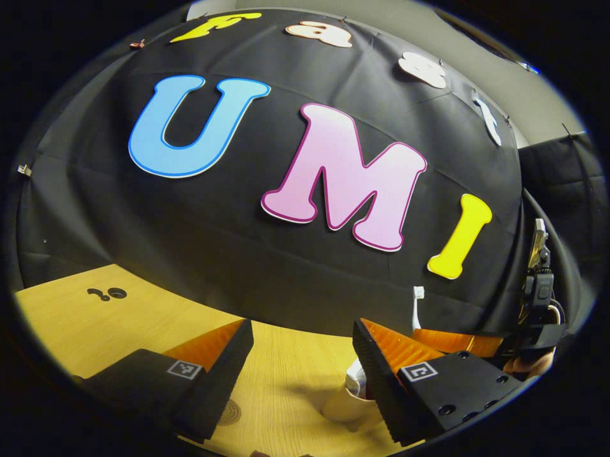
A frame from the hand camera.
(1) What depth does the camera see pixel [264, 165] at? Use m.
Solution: 0.388 m
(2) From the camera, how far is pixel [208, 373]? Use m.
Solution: 0.062 m
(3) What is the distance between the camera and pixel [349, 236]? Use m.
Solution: 0.447 m
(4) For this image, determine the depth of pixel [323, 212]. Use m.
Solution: 0.427 m
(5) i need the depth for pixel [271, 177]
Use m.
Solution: 0.394 m
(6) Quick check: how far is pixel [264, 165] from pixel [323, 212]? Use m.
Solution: 0.165 m
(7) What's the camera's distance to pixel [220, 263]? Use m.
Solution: 0.421 m
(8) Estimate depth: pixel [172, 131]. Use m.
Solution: 0.327 m
